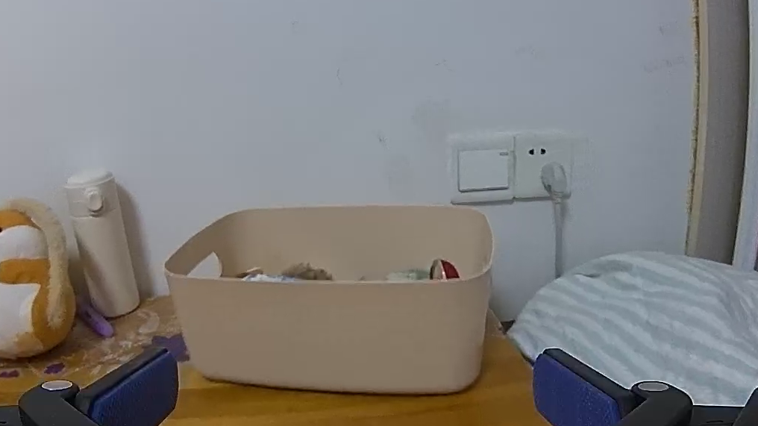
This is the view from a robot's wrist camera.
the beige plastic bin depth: 44.1 cm
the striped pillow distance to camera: 45.8 cm
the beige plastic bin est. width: 27.0 cm
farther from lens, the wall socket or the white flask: the wall socket
